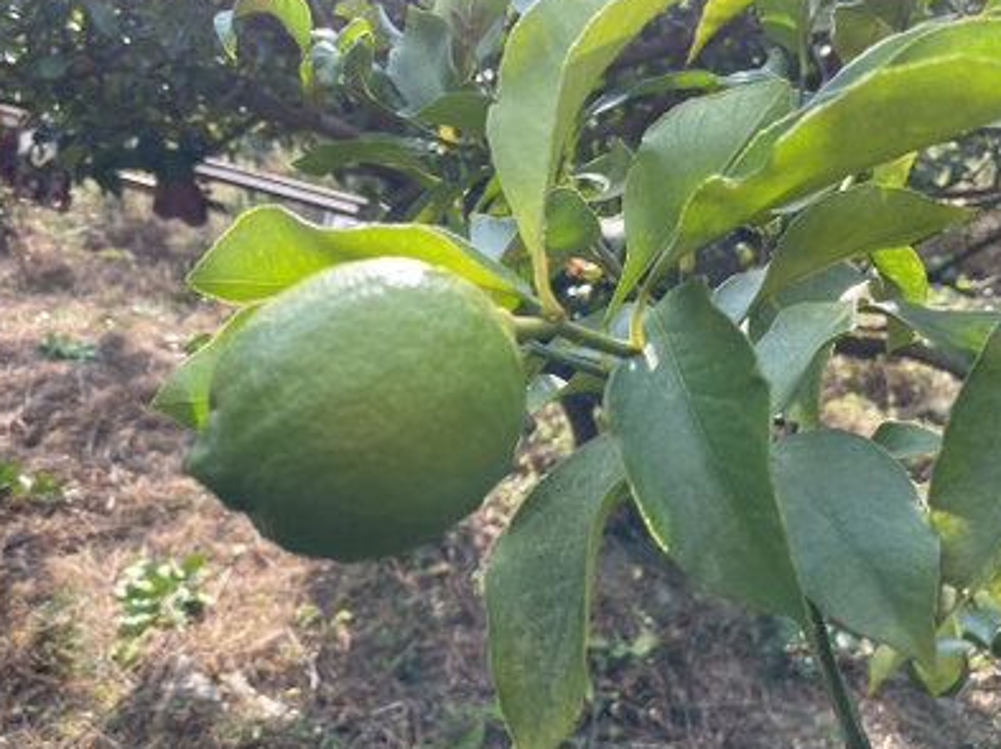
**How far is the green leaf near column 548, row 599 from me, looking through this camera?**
It's roughly 13.1 inches from the lens.

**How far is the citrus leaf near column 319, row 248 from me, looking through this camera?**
It's roughly 13.0 inches from the lens.

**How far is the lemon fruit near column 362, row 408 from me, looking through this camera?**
It's roughly 11.0 inches from the lens.

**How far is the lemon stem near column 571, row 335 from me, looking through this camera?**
It's roughly 12.9 inches from the lens.

